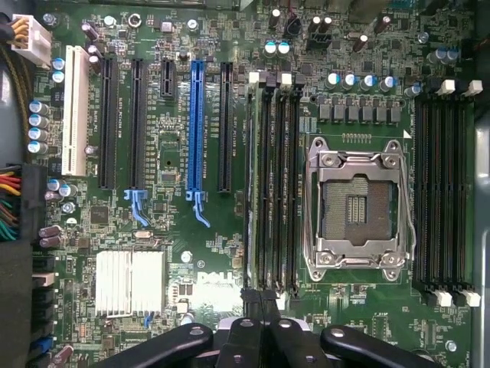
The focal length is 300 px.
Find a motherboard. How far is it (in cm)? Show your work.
Location: (262, 145)
Opposite edges: (47, 183), (472, 183)
Apparent size = 472 − 47 = 425 px
Actual size ≈ 30.5 cm
Distance = focal length × actual size / apparent size = 300 × 30.5 / 425 = 21.5 cm
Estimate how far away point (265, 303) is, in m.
0.126
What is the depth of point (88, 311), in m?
0.210
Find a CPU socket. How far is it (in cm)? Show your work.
Location: (356, 218)
Opposite edges: (357, 152), (357, 268)
Apparent size = 268 − 152 = 116 px
Actual size ≈ 8.3 cm
Distance = focal length × actual size / apparent size = 300 × 8.3 / 116 = 21.5 cm
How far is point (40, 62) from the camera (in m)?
0.204
